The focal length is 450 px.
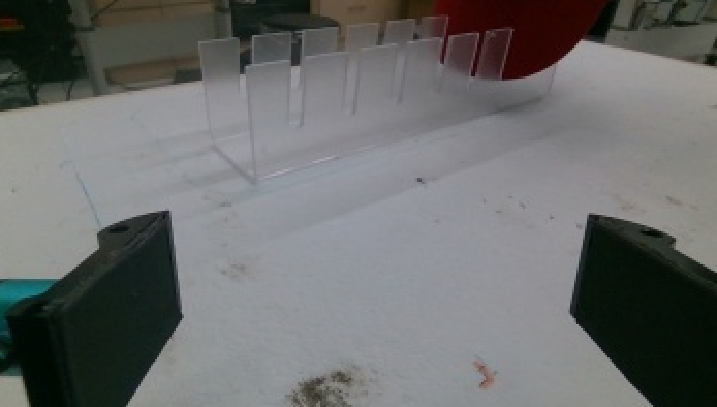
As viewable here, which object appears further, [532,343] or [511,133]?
[511,133]

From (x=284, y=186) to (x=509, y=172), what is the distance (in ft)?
0.470

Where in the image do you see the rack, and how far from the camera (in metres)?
(358, 87), 0.277 metres

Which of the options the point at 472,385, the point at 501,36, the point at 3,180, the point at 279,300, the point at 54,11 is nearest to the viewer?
the point at 472,385

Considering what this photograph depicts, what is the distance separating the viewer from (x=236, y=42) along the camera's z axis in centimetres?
27.9

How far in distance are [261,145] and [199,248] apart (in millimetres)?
73

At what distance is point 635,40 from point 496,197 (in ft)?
8.338

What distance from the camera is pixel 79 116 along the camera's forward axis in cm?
33.8

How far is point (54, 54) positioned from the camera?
2.013m

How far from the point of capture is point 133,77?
6.547 ft

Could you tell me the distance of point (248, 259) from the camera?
20.3 cm

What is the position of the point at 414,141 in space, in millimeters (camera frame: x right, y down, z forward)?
(39, -44, 327)

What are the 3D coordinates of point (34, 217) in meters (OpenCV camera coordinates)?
(-0.167, 0.007, 0.220)

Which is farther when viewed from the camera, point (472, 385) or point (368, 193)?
point (368, 193)

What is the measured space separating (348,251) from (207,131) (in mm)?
171

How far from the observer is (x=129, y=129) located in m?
0.322

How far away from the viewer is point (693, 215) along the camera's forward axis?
25.9 cm

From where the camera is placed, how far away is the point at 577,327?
180mm

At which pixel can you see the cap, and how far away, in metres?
(521, 15), 0.351 metres
